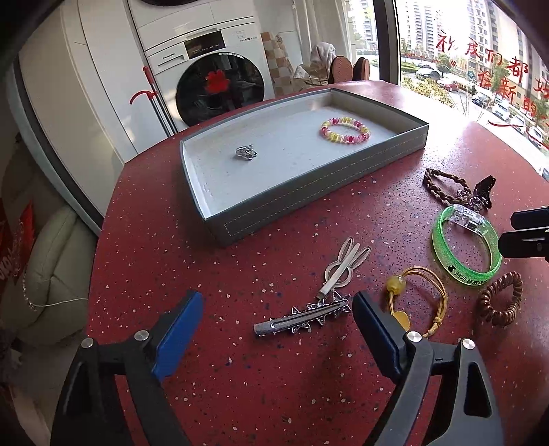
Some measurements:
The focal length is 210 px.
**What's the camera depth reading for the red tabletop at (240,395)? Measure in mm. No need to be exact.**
Approx. 103 mm.

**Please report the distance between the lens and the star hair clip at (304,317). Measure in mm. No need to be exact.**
Approx. 122 mm.

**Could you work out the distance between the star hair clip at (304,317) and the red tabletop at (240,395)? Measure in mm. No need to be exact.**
Approx. 66 mm.

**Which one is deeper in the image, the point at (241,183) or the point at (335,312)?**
The point at (241,183).

